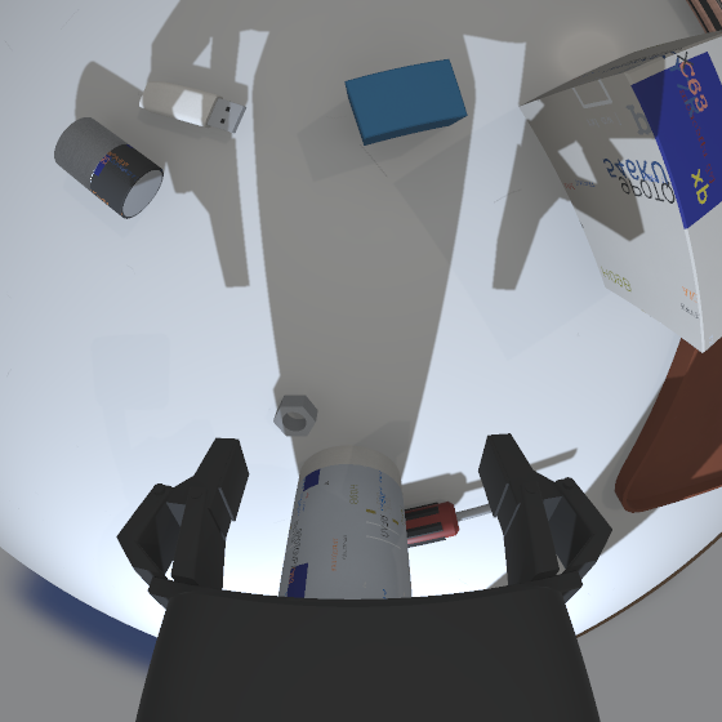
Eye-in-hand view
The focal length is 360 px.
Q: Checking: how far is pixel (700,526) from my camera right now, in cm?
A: Looks like 29.0 cm.
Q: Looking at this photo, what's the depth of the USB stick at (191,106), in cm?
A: I'd say 10.5 cm.
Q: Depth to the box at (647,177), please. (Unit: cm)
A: 7.0 cm from the camera.
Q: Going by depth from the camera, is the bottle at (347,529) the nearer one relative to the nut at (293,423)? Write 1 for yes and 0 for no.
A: 1
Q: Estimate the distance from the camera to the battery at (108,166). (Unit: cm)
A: It's about 10.1 cm away.
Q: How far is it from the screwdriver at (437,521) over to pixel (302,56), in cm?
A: My estimate is 25.1 cm.
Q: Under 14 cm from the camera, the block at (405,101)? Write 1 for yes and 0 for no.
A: 1
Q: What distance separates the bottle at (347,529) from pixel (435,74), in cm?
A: approx 18.0 cm
